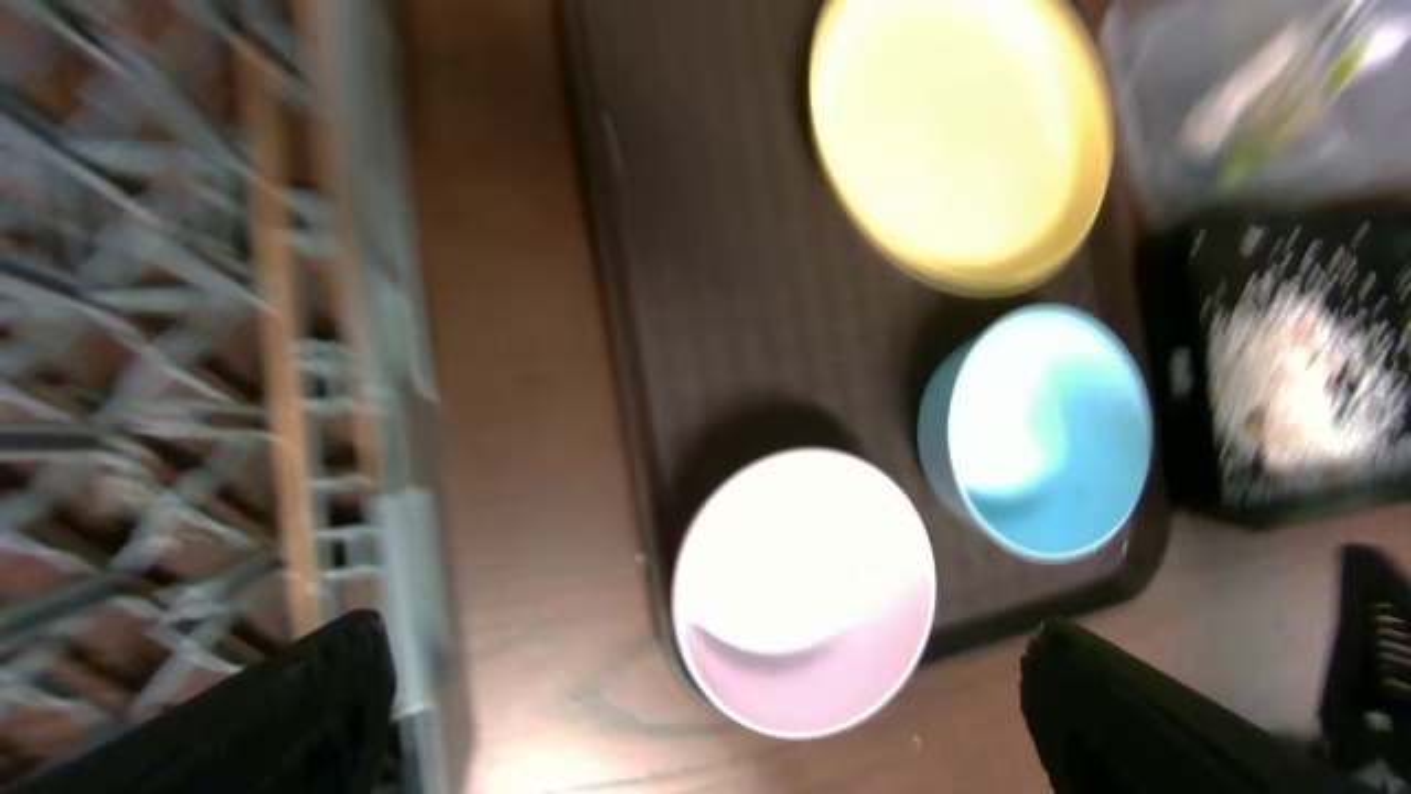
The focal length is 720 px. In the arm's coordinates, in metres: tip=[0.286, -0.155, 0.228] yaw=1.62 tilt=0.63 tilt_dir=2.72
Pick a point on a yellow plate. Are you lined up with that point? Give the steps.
Yellow plate: at (957, 87)
Where the gripper would land if it went straight down: (540, 521)
Offset right in the image ≈ 0.214 m
Offset up in the image ≈ 0.233 m
Image right, in the arm's axes = (cos(yaw), sin(yaw)) = (cos(1.62), sin(1.62)) = (-0.049, 0.999)
Image up, in the arm's axes = (-sin(yaw), cos(yaw)) = (-0.999, -0.049)
Move = offset right * image right + offset up * image up = 0.214 * (-0.049, 0.999) + 0.233 * (-0.999, -0.049) = (-0.243, 0.202) m
Target = tip + move = (0.286, -0.155) + (-0.243, 0.202) = (0.043, 0.047) m
Length of the move = sqrt((-0.243)^2 + 0.202^2) = 0.316 m
Lined up (within 0.02 m)? 0.316 >= 0.02, so no
